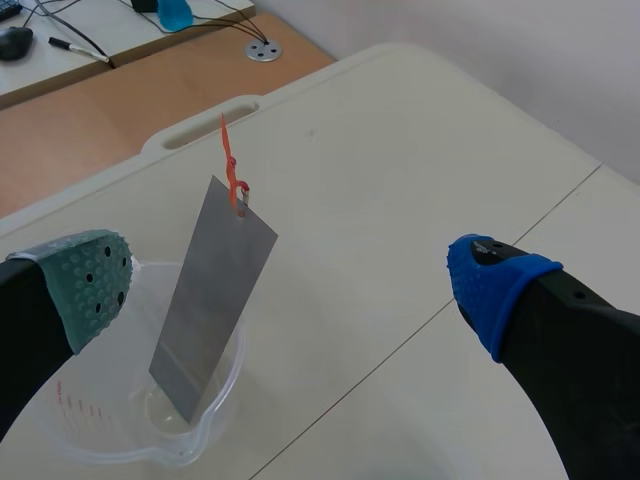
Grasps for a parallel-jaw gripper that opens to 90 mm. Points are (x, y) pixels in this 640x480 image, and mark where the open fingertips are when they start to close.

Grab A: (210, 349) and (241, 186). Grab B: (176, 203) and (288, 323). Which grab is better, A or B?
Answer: B

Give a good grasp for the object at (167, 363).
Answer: [[183, 215], [278, 306]]

